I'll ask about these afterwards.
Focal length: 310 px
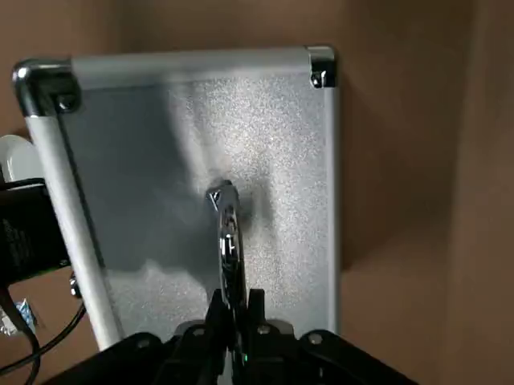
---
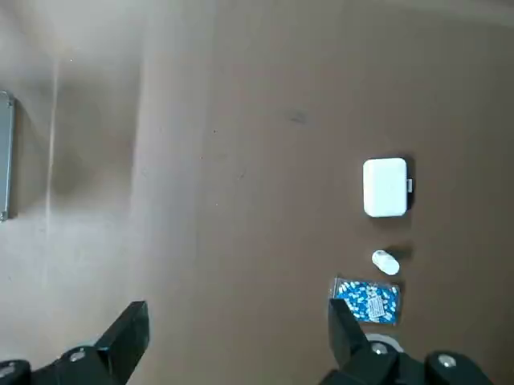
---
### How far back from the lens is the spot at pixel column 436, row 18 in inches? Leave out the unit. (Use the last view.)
23

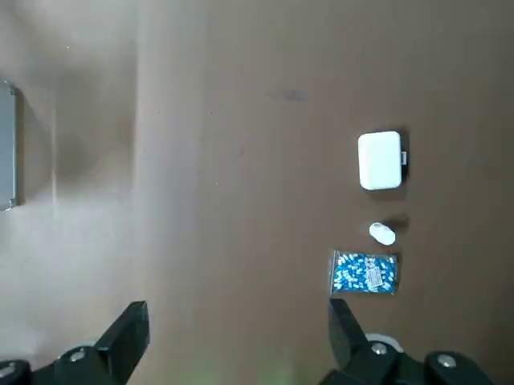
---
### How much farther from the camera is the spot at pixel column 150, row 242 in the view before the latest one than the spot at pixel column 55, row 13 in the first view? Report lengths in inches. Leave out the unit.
8

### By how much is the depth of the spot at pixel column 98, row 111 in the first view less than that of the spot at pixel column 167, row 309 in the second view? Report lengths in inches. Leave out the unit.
19

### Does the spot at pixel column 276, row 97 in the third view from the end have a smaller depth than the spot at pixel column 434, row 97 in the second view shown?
yep

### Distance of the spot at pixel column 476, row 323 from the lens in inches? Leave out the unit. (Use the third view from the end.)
13

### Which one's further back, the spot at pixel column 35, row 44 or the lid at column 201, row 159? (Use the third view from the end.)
spot at pixel column 35, row 44

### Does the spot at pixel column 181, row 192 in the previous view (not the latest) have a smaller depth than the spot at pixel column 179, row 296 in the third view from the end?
nope

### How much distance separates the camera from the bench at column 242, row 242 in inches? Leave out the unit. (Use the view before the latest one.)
24

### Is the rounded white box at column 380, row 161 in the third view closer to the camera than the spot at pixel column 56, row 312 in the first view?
yep

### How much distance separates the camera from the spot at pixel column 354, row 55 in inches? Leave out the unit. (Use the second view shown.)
23

